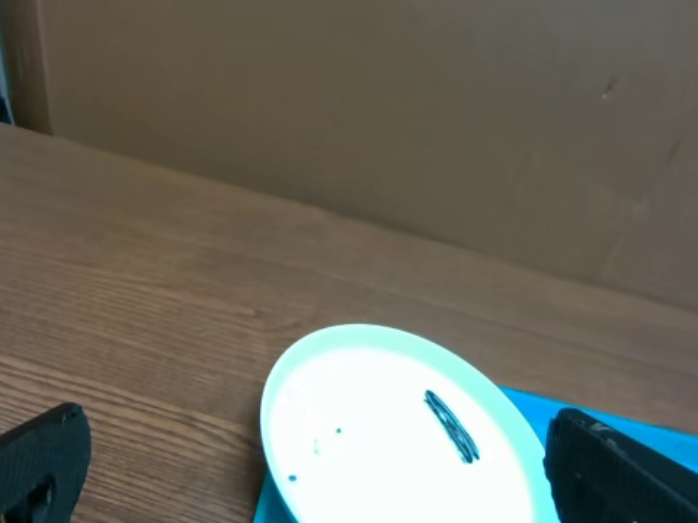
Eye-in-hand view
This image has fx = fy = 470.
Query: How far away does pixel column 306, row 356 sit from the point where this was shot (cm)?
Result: Pixel column 306, row 356 has a depth from the camera of 30.6 cm.
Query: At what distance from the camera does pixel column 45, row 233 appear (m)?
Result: The distance from the camera to pixel column 45, row 233 is 0.409 m.
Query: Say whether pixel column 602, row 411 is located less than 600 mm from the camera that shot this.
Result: yes
